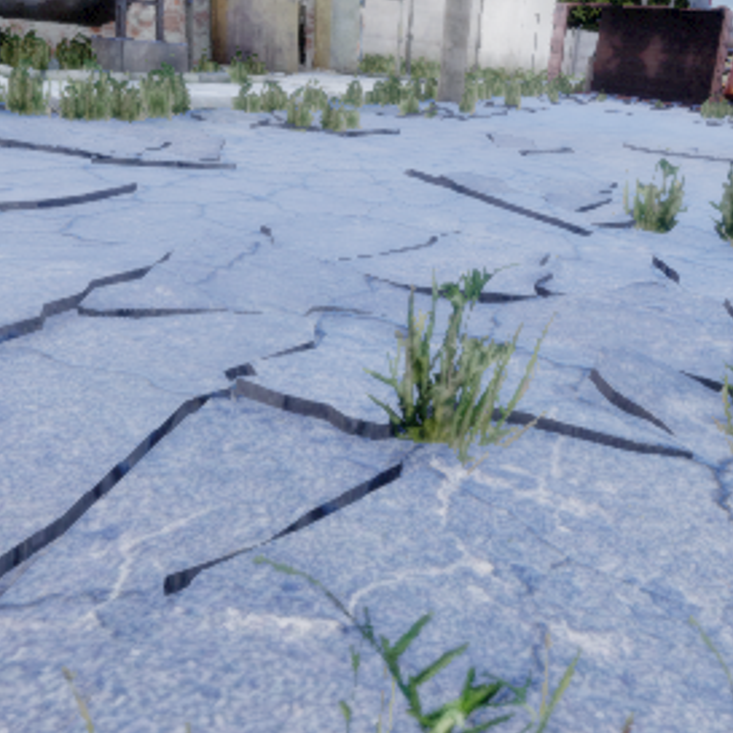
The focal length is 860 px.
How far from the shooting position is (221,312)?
287 centimetres

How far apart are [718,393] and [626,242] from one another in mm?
2395

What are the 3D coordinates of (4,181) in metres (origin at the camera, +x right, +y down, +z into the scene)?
(-1.91, -1.01, 5.00)

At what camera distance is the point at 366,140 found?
864 centimetres

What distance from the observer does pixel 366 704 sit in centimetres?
114

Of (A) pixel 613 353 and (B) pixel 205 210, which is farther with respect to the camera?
(B) pixel 205 210

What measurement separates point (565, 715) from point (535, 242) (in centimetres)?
356

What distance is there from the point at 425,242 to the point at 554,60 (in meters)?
30.0

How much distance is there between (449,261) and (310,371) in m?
1.61

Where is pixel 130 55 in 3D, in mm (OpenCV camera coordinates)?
(-3561, -4865, 14068)

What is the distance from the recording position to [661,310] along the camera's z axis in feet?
10.1

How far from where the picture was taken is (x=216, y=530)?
1626 millimetres

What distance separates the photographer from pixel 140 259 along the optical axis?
334 cm

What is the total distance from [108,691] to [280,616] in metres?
0.27

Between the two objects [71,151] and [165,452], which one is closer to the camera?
[165,452]

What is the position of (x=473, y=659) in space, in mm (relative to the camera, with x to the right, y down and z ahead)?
(165, 431, 1261)

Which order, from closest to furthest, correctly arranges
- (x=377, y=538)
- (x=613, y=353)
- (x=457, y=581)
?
(x=457, y=581) < (x=377, y=538) < (x=613, y=353)

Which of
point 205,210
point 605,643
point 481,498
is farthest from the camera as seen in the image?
point 205,210

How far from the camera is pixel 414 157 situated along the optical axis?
7.70 meters

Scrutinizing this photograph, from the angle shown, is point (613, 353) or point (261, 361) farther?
point (613, 353)

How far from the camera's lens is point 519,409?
2.22m

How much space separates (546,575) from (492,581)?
113mm

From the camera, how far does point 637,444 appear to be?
208cm
